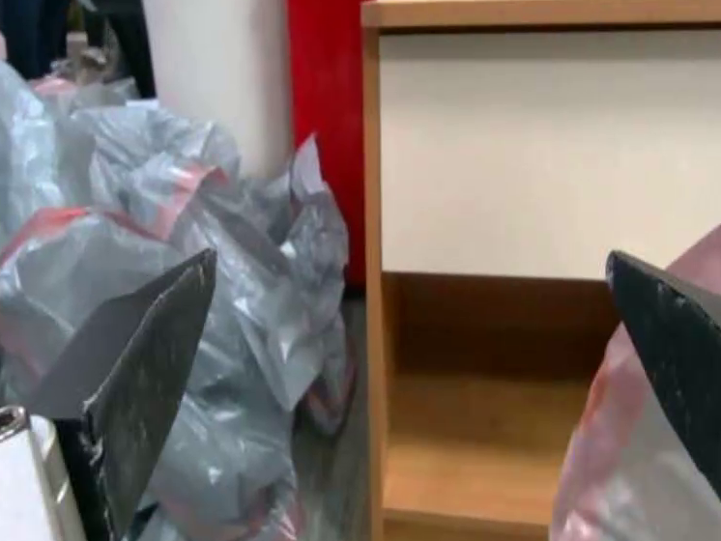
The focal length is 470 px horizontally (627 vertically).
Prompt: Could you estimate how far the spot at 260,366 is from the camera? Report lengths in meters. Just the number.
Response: 0.487

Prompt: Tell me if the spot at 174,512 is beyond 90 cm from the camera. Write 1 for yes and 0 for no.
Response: 0

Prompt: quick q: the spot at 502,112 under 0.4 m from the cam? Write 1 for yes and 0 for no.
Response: 1

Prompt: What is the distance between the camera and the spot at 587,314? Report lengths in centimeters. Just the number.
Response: 71.4

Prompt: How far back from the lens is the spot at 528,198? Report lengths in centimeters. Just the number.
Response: 36.2

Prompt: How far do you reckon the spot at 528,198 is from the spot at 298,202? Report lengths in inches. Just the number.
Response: 20.8

